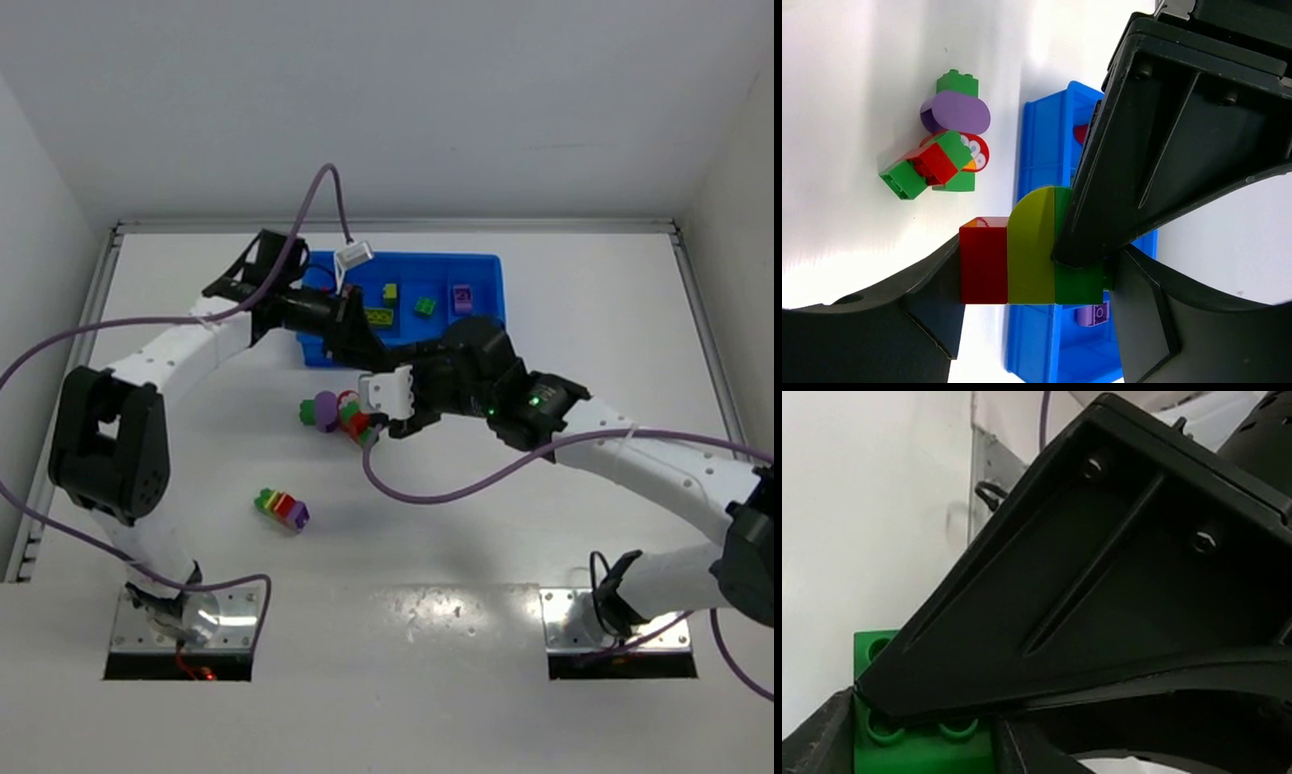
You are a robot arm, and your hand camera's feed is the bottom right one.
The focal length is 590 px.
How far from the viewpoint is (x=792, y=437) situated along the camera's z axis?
420 millimetres

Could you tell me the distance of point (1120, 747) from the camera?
0.189 meters

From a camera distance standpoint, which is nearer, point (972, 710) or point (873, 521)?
point (972, 710)

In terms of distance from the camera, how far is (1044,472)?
136 millimetres

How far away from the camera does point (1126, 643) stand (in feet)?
0.423

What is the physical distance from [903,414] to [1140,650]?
46.9cm

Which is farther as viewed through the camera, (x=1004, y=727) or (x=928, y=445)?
(x=928, y=445)

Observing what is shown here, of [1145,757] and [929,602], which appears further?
[1145,757]

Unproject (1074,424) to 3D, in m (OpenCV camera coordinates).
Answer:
(0.008, -0.035, 0.136)

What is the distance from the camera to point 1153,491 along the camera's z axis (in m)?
0.131

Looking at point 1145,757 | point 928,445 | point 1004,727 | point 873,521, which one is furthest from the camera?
point 928,445

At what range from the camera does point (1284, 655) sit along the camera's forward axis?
11.9 cm

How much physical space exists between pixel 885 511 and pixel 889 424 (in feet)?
0.294

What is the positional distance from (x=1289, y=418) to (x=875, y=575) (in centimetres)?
33.2

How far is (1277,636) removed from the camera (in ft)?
0.414

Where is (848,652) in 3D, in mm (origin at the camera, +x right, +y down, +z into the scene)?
(-133, 49, 399)

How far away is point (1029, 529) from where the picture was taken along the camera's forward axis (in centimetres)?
13.8

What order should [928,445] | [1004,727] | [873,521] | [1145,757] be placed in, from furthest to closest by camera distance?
[928,445] > [873,521] > [1145,757] > [1004,727]

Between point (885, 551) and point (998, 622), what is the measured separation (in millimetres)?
353

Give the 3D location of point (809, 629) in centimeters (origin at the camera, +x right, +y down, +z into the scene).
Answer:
(-15.3, 3.1, 37.8)

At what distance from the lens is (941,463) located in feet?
1.846

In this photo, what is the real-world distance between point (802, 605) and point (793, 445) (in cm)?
12.4

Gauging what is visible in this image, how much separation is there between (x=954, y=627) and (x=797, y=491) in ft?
1.074
